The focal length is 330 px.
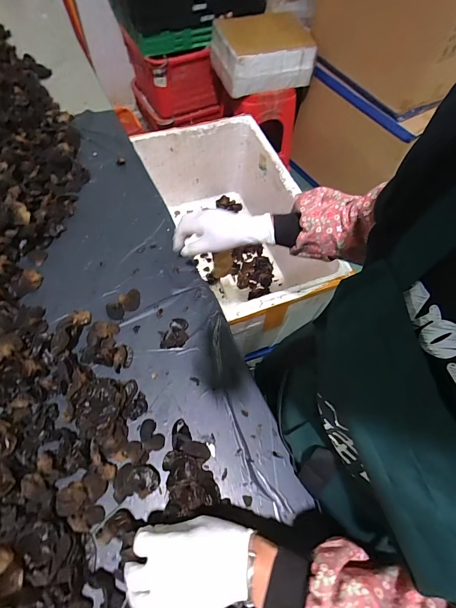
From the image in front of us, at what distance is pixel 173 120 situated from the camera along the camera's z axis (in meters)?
1.610

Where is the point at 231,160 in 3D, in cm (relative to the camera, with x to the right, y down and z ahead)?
(1.3, -51.3, 113.7)

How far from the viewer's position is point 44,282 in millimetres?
567

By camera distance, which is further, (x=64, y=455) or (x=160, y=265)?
(x=160, y=265)

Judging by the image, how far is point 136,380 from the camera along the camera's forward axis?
504 mm

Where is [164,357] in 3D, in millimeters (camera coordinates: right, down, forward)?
(-100, 84, 524)

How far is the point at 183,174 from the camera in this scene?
3.662 feet

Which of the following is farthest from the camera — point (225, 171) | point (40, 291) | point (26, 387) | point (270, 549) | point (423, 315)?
point (225, 171)

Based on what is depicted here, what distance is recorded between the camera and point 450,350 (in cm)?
22.0

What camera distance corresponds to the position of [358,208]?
1.465 feet

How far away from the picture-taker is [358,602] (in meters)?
0.304

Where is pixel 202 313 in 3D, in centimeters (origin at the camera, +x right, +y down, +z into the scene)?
(-4.4, 1.4, 56.0)

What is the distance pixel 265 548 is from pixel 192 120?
1.797 meters

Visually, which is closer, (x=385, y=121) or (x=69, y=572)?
(x=69, y=572)

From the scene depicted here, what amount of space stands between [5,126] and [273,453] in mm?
769

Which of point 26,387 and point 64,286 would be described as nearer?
point 26,387

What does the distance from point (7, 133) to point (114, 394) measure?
0.567 m

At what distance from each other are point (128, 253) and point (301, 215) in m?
0.328

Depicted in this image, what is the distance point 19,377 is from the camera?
1.538 feet

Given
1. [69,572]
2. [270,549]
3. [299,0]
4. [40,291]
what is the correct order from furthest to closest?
[299,0], [40,291], [69,572], [270,549]

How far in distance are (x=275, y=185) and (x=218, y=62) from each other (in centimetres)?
76.2

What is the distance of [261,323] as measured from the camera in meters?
0.812

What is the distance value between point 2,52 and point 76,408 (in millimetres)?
942
